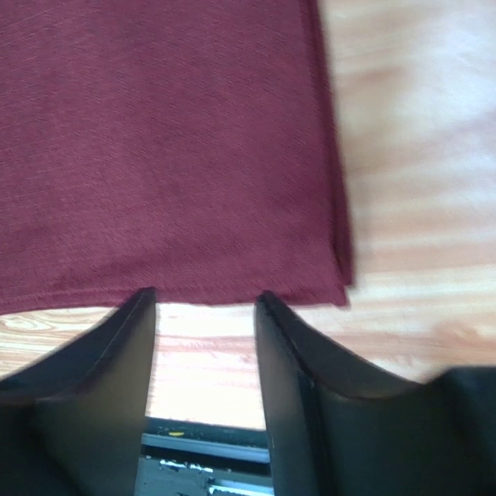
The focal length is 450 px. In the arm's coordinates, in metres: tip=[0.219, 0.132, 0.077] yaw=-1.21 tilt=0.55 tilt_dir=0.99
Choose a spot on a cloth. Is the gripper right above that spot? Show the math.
Cloth: pixel (93, 138)
Going straight down, the gripper lands at: (253, 226)
Error right in the picture ≈ -0.078 m
Error up in the picture ≈ 0.036 m
Picture right, in the arm's axes = (cos(yaw), sin(yaw)) = (cos(-1.21), sin(-1.21)) = (0.353, -0.936)
Picture up, in the arm's axes = (-sin(yaw), cos(yaw)) = (0.936, 0.353)
Move = error right × picture right + error up × picture up = -0.078 × (0.353, -0.936) + 0.036 × (0.936, 0.353) = (0.006, 0.086) m
Target = tip + move = (0.219, 0.132) + (0.006, 0.086) = (0.225, 0.218) m
Length of the move = √(0.006² + 0.086²) = 0.086 m
Lined up (within 0.02 m)? 0.086 ≥ 0.02, so no
